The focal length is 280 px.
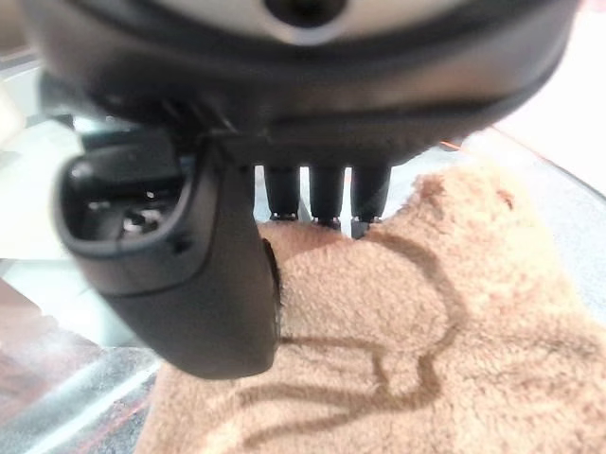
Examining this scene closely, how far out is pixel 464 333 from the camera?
91mm

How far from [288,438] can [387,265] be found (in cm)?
6.1

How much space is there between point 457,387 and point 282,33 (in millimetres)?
101

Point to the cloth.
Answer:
(454,358)

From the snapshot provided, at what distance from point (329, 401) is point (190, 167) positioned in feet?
0.261

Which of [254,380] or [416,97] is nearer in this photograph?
[416,97]

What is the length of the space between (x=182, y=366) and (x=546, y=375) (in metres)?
0.106

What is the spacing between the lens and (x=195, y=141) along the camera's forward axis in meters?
0.054

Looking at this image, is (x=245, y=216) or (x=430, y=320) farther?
(x=430, y=320)

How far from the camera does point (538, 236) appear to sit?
99 millimetres

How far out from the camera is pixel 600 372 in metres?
0.082

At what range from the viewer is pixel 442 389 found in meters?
0.087

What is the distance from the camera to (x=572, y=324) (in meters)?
0.087

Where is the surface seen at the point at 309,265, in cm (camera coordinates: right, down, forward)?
(0.2, 0.9, 9.2)

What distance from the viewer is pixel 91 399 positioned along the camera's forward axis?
158 mm

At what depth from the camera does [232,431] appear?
88 millimetres

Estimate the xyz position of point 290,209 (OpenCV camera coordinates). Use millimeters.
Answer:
(-5, -12, 128)
